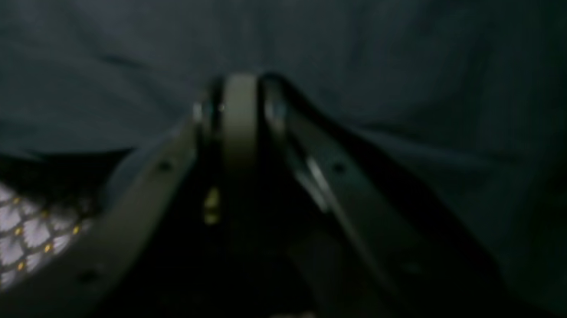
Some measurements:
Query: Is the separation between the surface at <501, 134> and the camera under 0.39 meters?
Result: Yes.
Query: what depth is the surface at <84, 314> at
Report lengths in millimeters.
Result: Approx. 50 millimeters.
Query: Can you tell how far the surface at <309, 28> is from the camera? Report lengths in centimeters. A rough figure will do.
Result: Approx. 26 centimeters.
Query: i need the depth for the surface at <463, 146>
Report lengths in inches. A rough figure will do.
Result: Approx. 8 inches.
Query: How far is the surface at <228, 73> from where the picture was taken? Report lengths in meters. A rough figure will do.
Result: Approx. 0.27 meters.
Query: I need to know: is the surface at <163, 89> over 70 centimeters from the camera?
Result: No.
